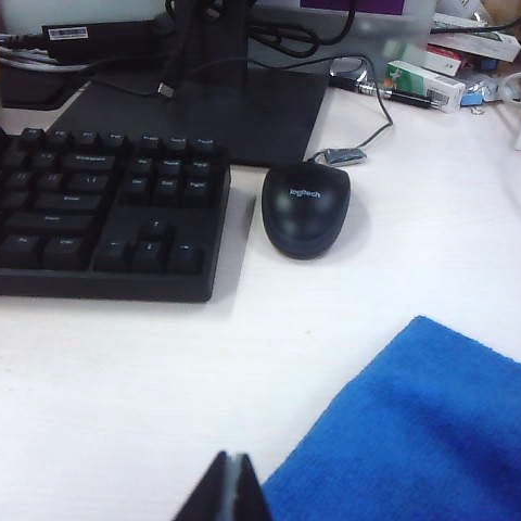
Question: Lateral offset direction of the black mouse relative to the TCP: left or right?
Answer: right

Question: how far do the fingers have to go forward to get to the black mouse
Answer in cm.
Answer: 23.1

